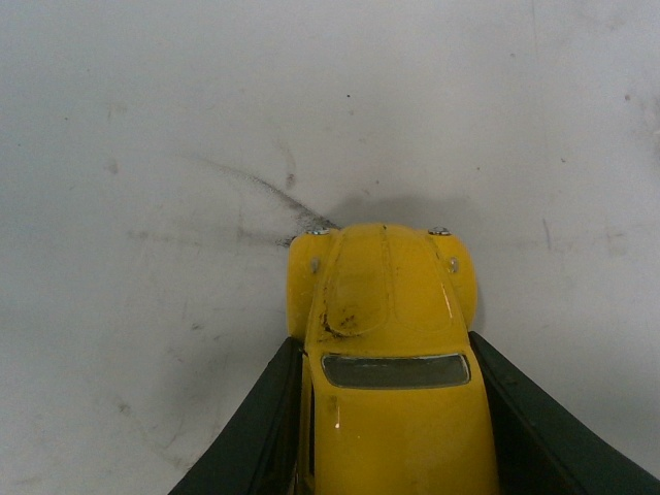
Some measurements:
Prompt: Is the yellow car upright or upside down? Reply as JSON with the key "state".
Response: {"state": "upright"}

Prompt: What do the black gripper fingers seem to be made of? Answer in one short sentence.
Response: They seem to be made of black plastic.

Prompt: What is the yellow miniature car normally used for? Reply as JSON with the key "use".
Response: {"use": "playing with or displaying"}

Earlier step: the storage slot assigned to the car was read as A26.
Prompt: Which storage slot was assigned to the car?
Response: Slot A26

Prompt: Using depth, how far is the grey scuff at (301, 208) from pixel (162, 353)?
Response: 5.5 cm

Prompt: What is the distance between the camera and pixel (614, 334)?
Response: 12.3 cm

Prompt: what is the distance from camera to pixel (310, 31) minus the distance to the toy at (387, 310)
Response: 5.5 cm

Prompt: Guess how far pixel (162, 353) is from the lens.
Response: 10.6 cm

